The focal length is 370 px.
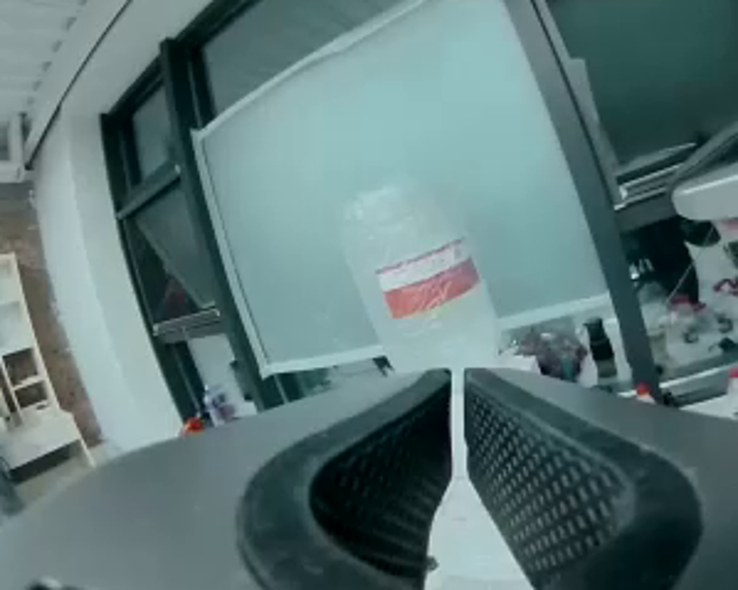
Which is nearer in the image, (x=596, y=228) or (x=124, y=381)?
(x=596, y=228)

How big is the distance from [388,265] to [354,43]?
41.06 inches

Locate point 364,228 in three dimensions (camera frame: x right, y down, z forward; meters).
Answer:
(-0.011, -0.126, 0.710)

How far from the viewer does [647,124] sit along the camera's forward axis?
3.040ft

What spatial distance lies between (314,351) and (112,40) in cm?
199.1

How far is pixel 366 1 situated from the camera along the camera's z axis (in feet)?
4.026

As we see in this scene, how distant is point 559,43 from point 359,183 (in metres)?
0.884

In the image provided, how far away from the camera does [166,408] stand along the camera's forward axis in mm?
2473

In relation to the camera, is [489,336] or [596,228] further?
[596,228]

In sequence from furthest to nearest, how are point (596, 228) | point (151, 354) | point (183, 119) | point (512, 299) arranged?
1. point (151, 354)
2. point (183, 119)
3. point (512, 299)
4. point (596, 228)

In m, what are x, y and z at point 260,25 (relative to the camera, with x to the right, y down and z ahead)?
(-0.602, -1.284, 1.539)

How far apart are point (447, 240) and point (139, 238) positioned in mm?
2405

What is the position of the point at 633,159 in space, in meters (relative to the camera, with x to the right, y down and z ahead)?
(0.882, -0.422, 0.988)

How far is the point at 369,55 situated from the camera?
1.217m

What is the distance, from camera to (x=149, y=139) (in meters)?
2.275

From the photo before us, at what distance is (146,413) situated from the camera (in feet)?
7.739

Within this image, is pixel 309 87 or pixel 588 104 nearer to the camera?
pixel 588 104

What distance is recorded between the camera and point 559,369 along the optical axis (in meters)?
1.363

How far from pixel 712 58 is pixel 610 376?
1.258 metres

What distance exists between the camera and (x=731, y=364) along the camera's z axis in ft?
3.092

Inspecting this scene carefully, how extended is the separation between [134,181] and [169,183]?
0.724 m

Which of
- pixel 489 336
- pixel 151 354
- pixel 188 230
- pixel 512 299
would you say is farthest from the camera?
pixel 151 354

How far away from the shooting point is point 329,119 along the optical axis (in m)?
1.390
